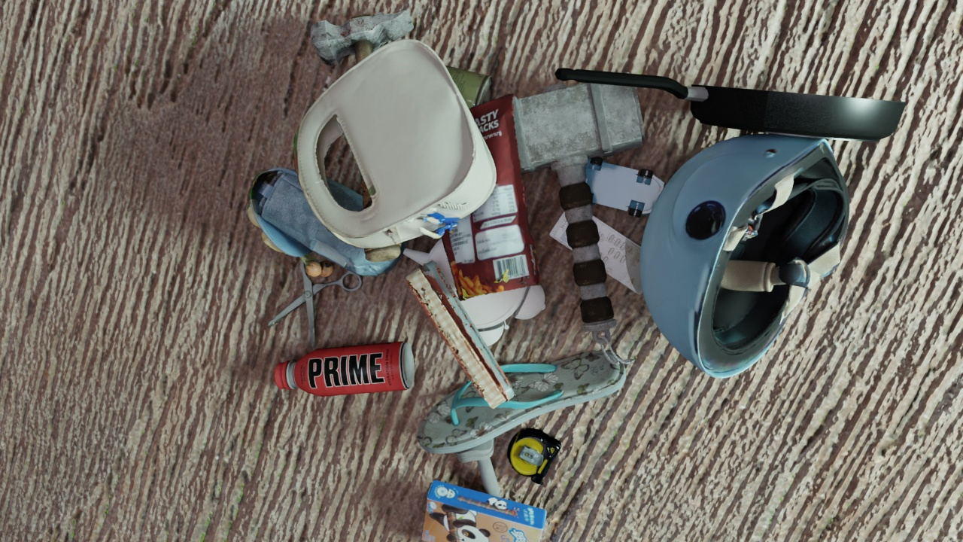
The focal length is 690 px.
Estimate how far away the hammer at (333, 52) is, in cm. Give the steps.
Opposite edges: (367, 15), (367, 260)
Real size across the line of sight ≈ 28.4 cm
Size in the image = 260 - 15 = 245 px
Distance = focal length × real size / size in the image = 690 × 28.4 / 245 = 80.0 cm
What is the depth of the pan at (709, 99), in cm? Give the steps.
Opposite edges: (558, 79), (901, 116)
Real size across the line of sight ≈ 35.2 cm
Size in the image = √((901 - 558)² + (116 - 79)²) = 345 px
Distance = focal length × real size / size in the image = 690 × 35.2 / 345 = 70.4 cm
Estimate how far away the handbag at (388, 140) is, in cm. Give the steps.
Opposite edges: (345, 72), (435, 238)
Real size across the line of sight ≈ 20.1 cm
Size in the image = √((435 - 345)² + (238 - 72)²) = 189 px
Distance = focal length × real size / size in the image = 690 × 20.1 / 189 = 73.4 cm
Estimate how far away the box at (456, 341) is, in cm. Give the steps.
Opposite edges: (418, 269), (504, 401)
Real size across the line of sight ≈ 18.0 cm
Size in the image = √((504 - 418)² + (401 - 269)²) = 158 px
Distance = focal length × real size / size in the image = 690 × 18.0 / 158 = 78.6 cm
